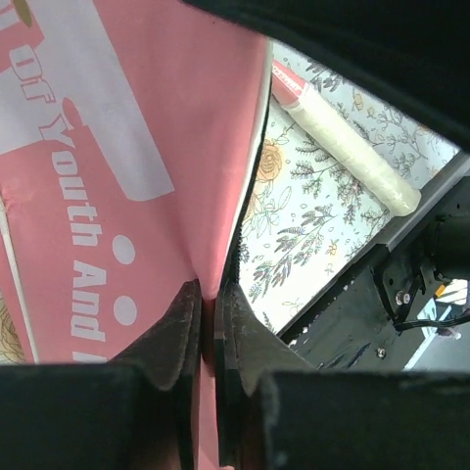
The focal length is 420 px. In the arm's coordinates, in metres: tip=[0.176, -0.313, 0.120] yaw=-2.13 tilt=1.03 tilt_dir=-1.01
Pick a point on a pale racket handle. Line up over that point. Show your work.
Pale racket handle: pixel (317, 117)
Going straight down, the gripper lands at: (102, 273)
Error right in the picture ≈ 0.152 m
Error up in the picture ≈ 0.110 m
Picture right, in the arm's axes = (cos(yaw), sin(yaw)) = (cos(-2.13), sin(-2.13)) = (-0.531, -0.848)
Picture up, in the arm's axes = (-sin(yaw), cos(yaw)) = (0.848, -0.531)
Move = error right * picture right + error up * picture up = 0.152 * (-0.531, -0.848) + 0.110 * (0.848, -0.531) = (0.013, -0.187) m
Target = tip + move = (0.176, -0.313) + (0.013, -0.187) = (0.189, -0.500) m
Distance to move = sqrt(0.013^2 + (-0.187)^2) = 0.187 m
Lined up already (within 0.02 m)? 0.187 >= 0.02, so no
